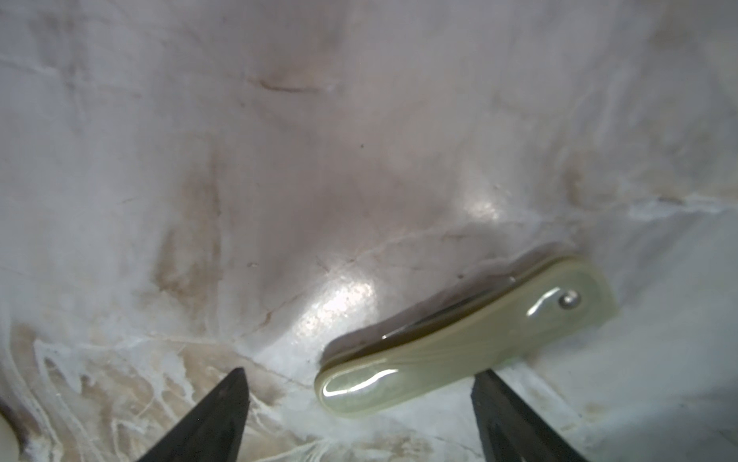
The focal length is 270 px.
1. What's the z-distance of the sage-green knife @ [461, 347] from the camera?
8.8 cm
2. Give me the range from the camera to the marble-look table @ [275, 157].
7.8 cm
3. Compute the depth of the spot at pixel [511, 47] in camera coordinates.
6.5 cm
4. Can you measure the sage-green knife @ [461, 347] to the marble-look table @ [275, 157]?
8.0 cm
5. I'd like to know the distance between the spot at pixel [184, 77] and the spot at pixel [523, 232].
10.4 cm
6. Give me the range from the camera to the spot at pixel [134, 276].
9.6 cm
7. Estimate how far from the lens the spot at pixel [440, 227] is.
8.2 cm
